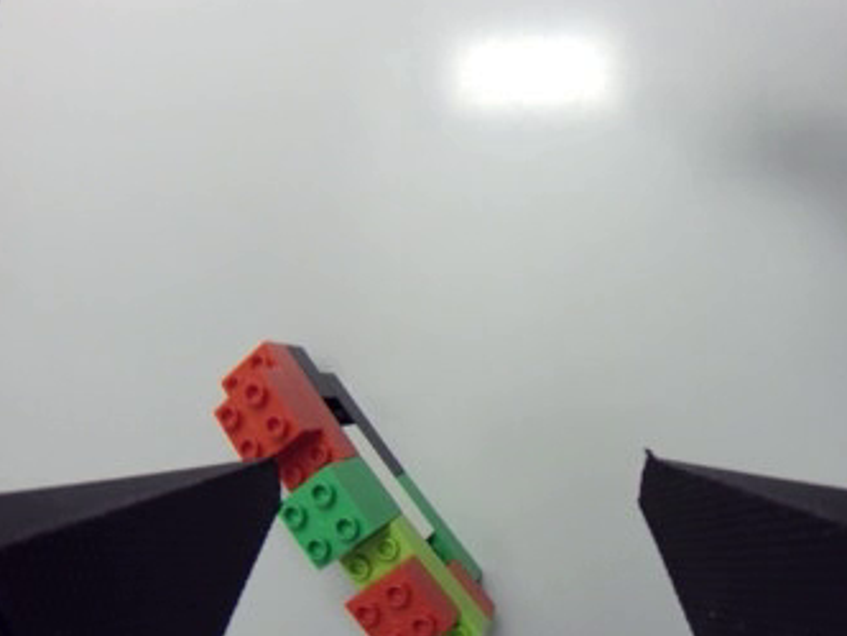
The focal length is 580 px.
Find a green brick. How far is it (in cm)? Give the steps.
Position in the image: (338, 507)
Edge pixels: (312, 475), (358, 540)
Apparent span = √((358 − 312)² + (540 − 475)²) = 80 px
Physical span ≈ 3.0 cm
Distance = focal length × physical span ÷ apparent span = 580 × 3.0 ÷ 80 = 21.8 cm
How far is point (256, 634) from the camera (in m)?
0.291
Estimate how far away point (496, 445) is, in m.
0.278
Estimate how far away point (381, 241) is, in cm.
30.1
